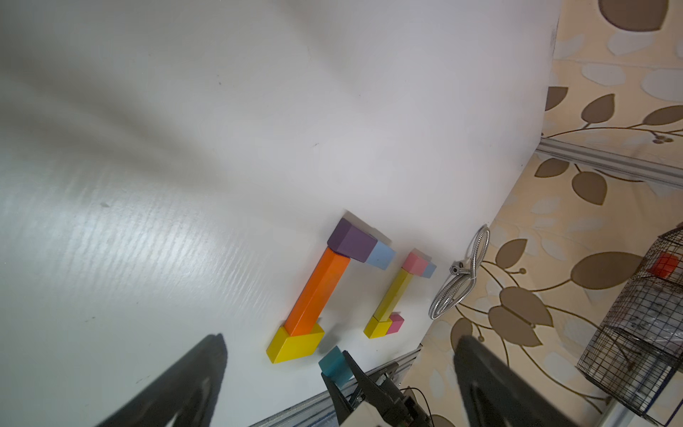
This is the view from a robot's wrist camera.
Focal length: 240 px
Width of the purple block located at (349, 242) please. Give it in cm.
about 2.8 cm
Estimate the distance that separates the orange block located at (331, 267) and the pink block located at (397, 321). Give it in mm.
about 280 mm
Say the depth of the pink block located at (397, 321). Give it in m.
about 0.448 m
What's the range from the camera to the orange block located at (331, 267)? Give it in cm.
about 23.5 cm
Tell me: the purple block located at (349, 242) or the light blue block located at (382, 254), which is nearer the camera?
the purple block
